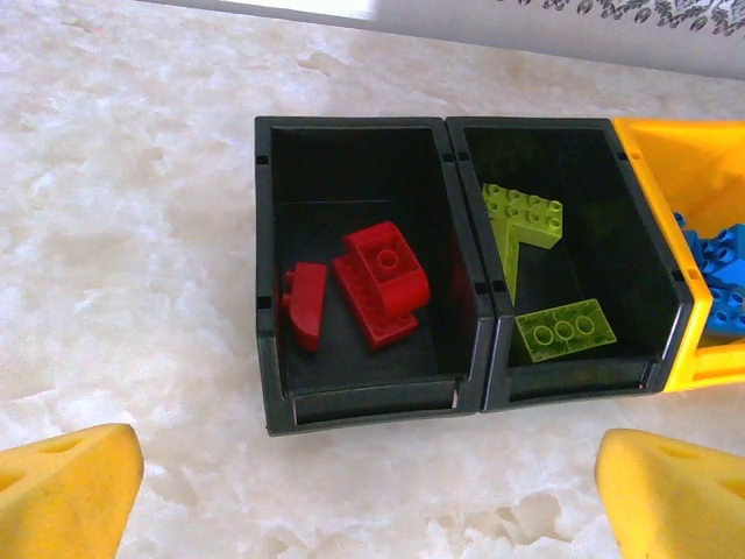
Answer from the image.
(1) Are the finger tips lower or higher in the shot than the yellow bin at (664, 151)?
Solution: In the shot, the finger tips appear lower than the yellow bin at (664, 151).
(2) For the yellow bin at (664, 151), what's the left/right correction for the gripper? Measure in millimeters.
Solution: 217 mm to the right, approximately.
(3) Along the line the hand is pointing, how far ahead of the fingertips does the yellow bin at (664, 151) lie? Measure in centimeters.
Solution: Still 27.5 cm.
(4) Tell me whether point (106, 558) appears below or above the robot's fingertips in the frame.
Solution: Point (106, 558) appears below the robot's fingertips in the frame.
